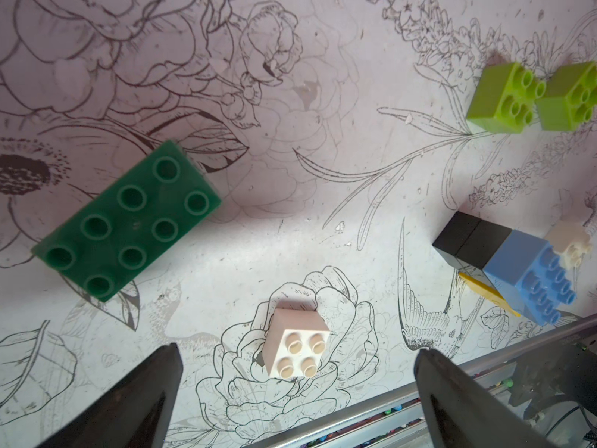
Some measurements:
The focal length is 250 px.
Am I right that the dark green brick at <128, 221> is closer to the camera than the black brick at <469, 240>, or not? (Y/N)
Y.

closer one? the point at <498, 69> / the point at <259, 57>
The point at <259, 57>.

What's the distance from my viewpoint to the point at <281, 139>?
130 mm.

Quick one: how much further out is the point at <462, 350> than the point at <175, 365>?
162 mm.

